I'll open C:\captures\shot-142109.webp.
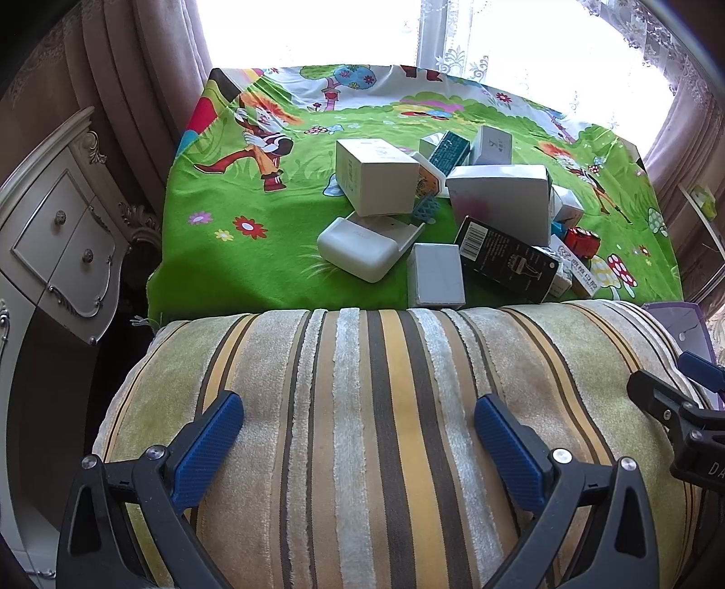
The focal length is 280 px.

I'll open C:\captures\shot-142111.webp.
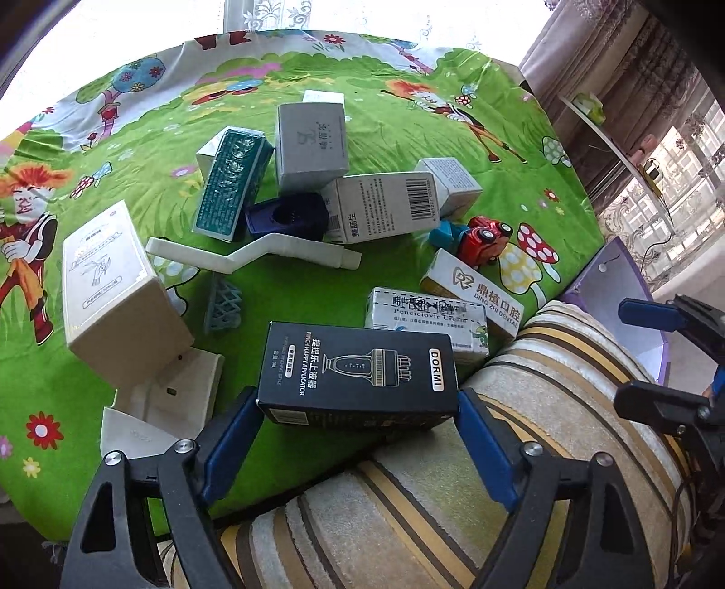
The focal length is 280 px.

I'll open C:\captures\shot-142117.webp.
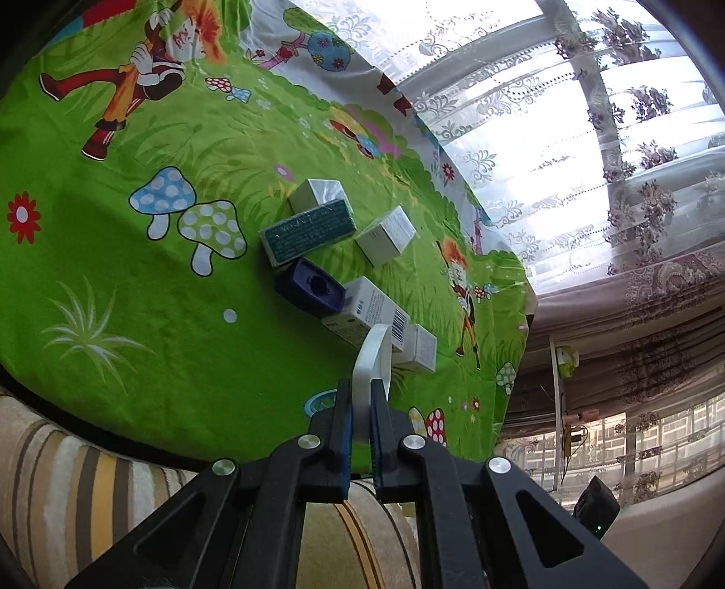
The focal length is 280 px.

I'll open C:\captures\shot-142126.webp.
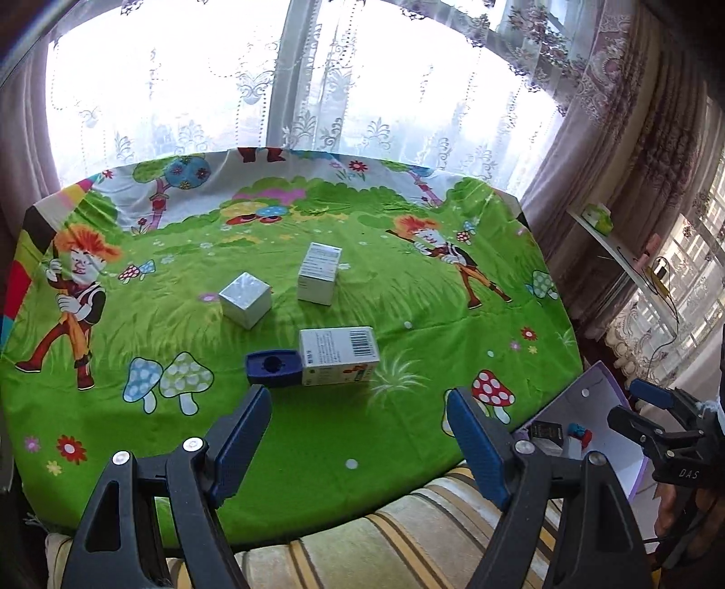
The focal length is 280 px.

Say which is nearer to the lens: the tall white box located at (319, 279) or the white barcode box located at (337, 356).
The white barcode box
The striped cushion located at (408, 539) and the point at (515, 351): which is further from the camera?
The point at (515, 351)
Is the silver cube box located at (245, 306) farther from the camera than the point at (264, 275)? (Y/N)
N
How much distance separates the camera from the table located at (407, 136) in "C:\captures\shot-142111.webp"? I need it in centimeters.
27.1cm
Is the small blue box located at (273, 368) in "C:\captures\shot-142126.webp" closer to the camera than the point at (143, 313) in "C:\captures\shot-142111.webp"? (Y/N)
N
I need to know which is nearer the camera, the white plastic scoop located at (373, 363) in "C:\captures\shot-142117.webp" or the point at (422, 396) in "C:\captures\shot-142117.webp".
The white plastic scoop located at (373, 363) in "C:\captures\shot-142117.webp"
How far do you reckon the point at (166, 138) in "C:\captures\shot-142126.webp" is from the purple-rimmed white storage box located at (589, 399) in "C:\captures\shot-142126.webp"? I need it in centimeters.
106.0cm
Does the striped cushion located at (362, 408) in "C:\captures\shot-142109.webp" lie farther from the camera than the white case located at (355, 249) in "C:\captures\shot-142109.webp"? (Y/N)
N
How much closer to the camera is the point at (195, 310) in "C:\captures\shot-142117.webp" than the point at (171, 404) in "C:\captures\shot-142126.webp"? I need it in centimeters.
4.4cm
